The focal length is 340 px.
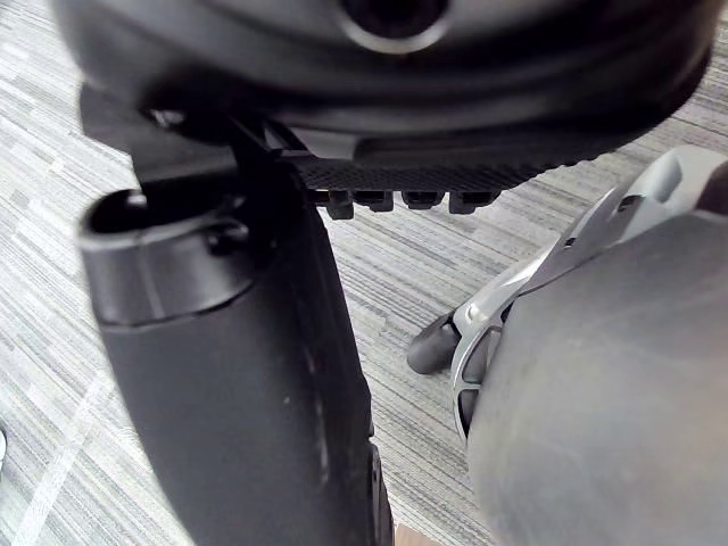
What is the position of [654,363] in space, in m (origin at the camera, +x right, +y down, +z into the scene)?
(0.082, 0.025, 0.100)

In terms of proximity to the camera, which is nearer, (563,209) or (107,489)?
(563,209)

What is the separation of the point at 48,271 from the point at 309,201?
100.0 cm

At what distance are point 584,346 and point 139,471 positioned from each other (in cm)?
84.0

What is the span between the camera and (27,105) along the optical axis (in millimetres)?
842

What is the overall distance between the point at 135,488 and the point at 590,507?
845 mm

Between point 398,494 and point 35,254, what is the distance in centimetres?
94.0

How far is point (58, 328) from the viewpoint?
75.4cm

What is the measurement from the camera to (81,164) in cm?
77.0

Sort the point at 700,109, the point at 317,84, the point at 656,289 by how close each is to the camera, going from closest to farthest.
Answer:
the point at 317,84 < the point at 656,289 < the point at 700,109

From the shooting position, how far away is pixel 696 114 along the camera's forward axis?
486 mm

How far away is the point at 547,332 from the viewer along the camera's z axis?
143mm

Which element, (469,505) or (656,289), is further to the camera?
(469,505)

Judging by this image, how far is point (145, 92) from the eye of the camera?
44mm

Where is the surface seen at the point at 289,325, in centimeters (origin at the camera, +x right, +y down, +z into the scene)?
(-1.2, 0.7, 4.9)

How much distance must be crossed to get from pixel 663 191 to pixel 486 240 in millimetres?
404

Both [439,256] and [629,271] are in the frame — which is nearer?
[629,271]

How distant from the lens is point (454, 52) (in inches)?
1.58

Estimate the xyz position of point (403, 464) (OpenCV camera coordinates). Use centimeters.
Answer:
(5.1, 29.8, 55.1)

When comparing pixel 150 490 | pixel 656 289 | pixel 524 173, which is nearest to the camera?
pixel 524 173

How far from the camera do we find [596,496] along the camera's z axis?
9.9 cm

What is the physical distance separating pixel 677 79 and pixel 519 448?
12.8 centimetres

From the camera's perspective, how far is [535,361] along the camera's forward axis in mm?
142
